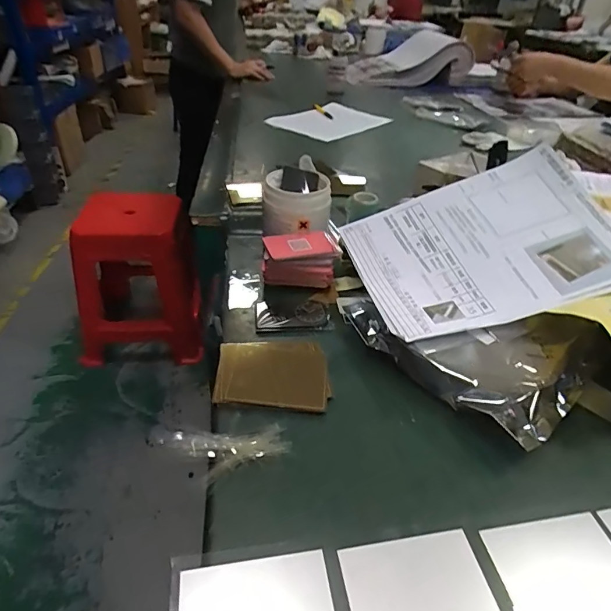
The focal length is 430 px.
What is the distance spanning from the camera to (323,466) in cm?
36.5

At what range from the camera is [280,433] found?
0.39m

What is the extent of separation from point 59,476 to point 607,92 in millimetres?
1835

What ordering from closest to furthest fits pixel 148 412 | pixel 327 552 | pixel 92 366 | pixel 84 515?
1. pixel 327 552
2. pixel 84 515
3. pixel 148 412
4. pixel 92 366

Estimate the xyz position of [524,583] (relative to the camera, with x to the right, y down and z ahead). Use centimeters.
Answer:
(15.5, 19.8, 30.9)

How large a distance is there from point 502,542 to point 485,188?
408 mm

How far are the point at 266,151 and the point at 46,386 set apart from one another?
3.284ft

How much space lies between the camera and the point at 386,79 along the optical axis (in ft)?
4.92

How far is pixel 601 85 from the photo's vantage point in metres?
1.24

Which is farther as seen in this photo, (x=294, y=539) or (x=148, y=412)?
(x=148, y=412)

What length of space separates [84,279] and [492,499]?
149.6 cm

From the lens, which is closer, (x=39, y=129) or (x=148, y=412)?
(x=148, y=412)

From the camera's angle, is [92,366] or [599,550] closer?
[599,550]

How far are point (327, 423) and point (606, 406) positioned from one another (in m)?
0.28

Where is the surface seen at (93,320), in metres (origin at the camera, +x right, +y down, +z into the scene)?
(-0.733, 0.053, 1.506)

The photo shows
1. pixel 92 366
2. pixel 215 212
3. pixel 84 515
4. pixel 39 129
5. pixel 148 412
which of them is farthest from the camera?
pixel 39 129

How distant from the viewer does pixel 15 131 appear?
6.590 feet

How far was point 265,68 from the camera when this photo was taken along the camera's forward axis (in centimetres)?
145.3

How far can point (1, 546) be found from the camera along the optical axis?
981 millimetres

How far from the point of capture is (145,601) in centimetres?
92.8

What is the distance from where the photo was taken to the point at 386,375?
17.59 inches

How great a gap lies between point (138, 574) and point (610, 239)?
3.567 feet

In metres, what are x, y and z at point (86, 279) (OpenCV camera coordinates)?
(-0.759, -0.092, 1.510)
